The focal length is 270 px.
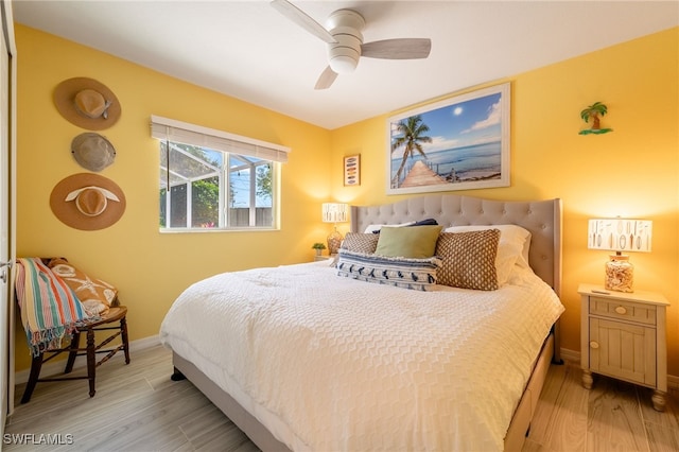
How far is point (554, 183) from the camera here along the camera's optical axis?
232 centimetres

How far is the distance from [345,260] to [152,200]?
187cm

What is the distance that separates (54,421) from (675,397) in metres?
3.77

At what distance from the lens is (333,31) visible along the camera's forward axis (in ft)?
5.89

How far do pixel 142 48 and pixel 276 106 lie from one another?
1.35 meters

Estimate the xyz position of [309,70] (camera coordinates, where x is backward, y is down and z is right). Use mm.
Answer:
(-2461, -1394, -271)

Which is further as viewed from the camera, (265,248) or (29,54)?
(265,248)

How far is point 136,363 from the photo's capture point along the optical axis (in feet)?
7.14

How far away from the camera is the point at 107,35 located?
2.04 metres

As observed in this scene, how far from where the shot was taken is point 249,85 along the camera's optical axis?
2.75 m

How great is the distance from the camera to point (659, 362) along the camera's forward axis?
5.32 ft

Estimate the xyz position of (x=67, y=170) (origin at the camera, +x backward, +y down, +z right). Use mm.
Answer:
(-2096, -425, -2079)

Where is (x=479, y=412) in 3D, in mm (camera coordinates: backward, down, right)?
(-779, 529, 396)

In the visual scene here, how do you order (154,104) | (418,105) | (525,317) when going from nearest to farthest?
(525,317) → (154,104) → (418,105)

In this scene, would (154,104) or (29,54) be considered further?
(154,104)

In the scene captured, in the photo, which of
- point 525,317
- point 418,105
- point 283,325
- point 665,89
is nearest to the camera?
point 283,325

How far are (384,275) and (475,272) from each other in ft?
1.89

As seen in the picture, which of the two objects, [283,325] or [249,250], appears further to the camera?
[249,250]

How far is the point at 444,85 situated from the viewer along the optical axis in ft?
8.83

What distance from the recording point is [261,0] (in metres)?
1.68

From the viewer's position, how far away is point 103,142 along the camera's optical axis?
2227mm

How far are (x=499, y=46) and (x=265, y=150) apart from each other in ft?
7.98

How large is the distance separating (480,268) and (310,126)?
2949 millimetres
